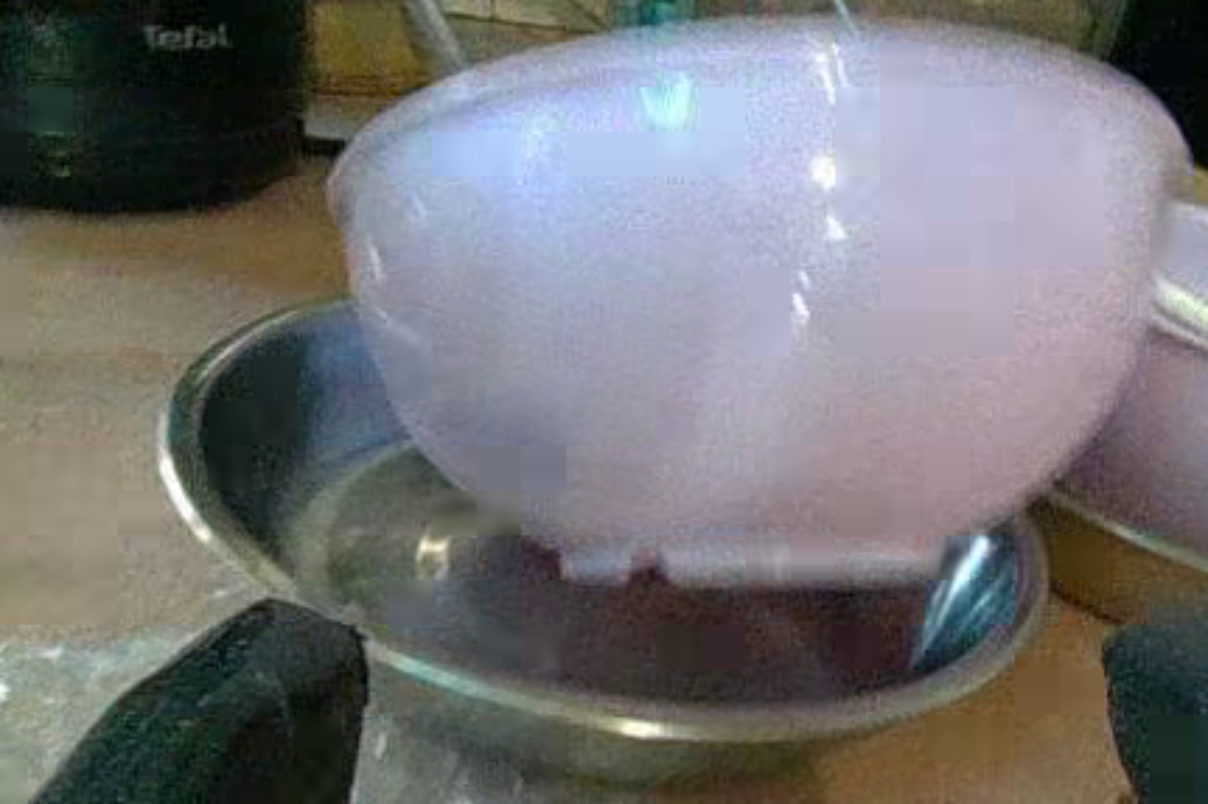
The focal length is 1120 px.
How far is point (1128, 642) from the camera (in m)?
0.095
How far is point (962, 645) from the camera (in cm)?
19.4
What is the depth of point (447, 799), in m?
0.179
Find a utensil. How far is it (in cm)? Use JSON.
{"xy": [365, 502], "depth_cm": 23.0}
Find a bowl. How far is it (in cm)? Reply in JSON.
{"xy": [741, 301], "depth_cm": 14.6}
